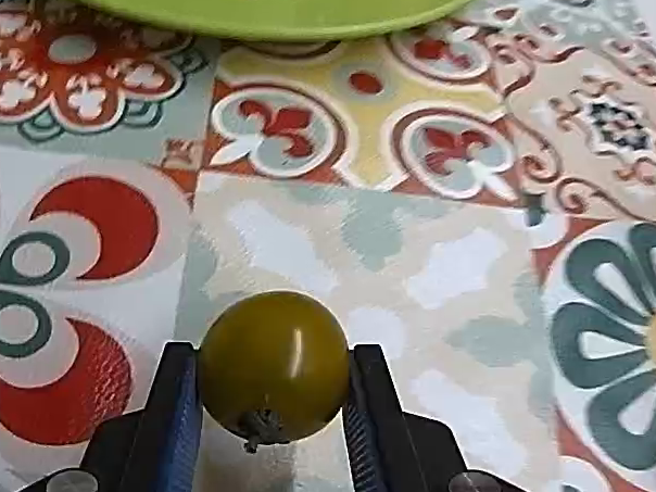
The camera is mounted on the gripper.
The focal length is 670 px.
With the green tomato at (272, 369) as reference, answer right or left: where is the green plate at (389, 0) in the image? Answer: right
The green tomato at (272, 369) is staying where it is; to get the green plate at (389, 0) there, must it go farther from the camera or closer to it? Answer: closer
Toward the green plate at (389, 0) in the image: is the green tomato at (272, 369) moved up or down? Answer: up
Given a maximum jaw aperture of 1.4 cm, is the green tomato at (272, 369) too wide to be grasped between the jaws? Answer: yep
